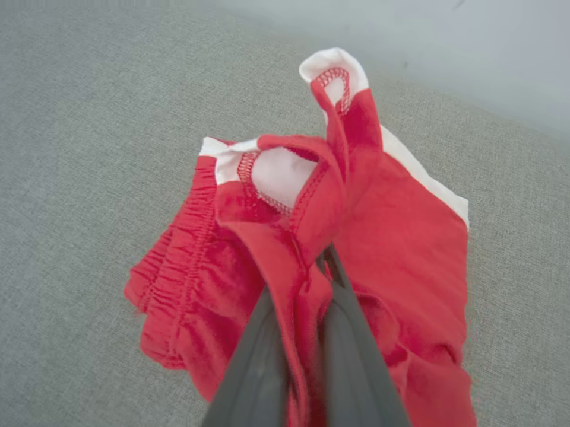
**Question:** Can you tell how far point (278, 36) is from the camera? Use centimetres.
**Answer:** 27.8 centimetres.

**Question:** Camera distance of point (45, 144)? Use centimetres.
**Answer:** 23.4 centimetres.

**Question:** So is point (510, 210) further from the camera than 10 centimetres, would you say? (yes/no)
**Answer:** Yes.

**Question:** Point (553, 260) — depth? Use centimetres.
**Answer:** 17.4 centimetres.

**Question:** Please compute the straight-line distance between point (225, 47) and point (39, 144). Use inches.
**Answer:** 6.5 inches.

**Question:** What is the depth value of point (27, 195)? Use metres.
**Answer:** 0.219 metres.

